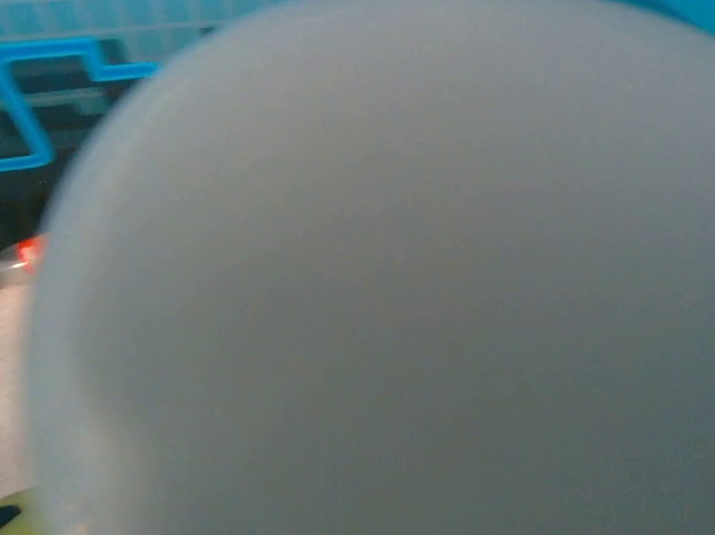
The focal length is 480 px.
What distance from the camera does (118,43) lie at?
53.5 cm

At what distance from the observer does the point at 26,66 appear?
533mm

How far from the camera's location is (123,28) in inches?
20.68

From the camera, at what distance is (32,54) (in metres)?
0.526

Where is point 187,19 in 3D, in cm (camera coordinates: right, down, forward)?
(-18.7, -27.3, 53.1)

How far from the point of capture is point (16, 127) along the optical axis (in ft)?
1.899

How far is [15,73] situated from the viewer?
0.536 meters

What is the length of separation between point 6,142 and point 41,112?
0.215ft

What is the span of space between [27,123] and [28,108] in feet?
0.070

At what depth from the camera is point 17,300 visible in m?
0.659

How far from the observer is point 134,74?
22.15 inches

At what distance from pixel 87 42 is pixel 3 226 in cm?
31.5

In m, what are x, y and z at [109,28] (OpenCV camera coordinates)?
(-0.267, -0.258, 0.522)

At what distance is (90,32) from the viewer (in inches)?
20.50

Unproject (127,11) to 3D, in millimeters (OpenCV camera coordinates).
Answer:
(-244, -272, 513)
